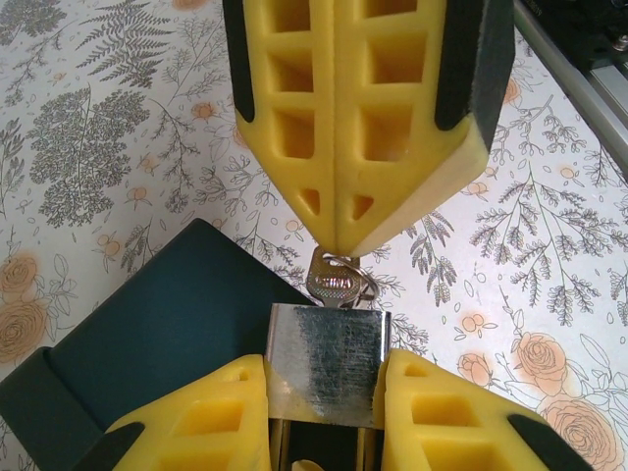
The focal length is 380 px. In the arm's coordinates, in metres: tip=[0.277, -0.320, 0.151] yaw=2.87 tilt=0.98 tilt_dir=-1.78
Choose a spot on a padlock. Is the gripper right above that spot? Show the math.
Padlock: at (327, 355)
Spot straight below the gripper: (324, 375)
Error right in the picture ~ 0.002 m
Error up in the picture ~ 0.003 m
Picture right, in the arm's axes = (cos(yaw), sin(yaw)) = (cos(2.87), sin(2.87)) = (-0.963, 0.268)
Picture up, in the arm's axes = (-sin(yaw), cos(yaw)) = (-0.268, -0.963)
Move = error right * picture right + error up * picture up = 0.002 * (-0.963, 0.268) + 0.003 * (-0.268, -0.963) = (-0.003, -0.002) m
Goal = tip + move = (0.277, -0.320) + (-0.003, -0.002) = (0.274, -0.322) m
Length of the move = sqrt((-0.003)**2 + (-0.002)**2) = 0.004 m
Lined up (within 0.02 m)? 0.004 < 0.02, so yes
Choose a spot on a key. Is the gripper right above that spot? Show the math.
Key: at (338, 285)
Spot straight below the gripper: (324, 375)
Error right in the picture ~ 0.005 m
Error up in the picture ~ 0.020 m
Picture right, in the arm's axes = (cos(yaw), sin(yaw)) = (cos(2.87), sin(2.87)) = (-0.963, 0.268)
Picture up, in the arm's axes = (-sin(yaw), cos(yaw)) = (-0.268, -0.963)
Move = error right * picture right + error up * picture up = 0.005 * (-0.963, 0.268) + 0.020 * (-0.268, -0.963) = (-0.010, -0.018) m
Goal = tip + move = (0.277, -0.320) + (-0.010, -0.018) = (0.267, -0.338) m
Length of the move = sqrt((-0.010)**2 + (-0.018)**2) = 0.021 m
Lined up (within 0.02 m)? 0.021 >= 0.02, so no
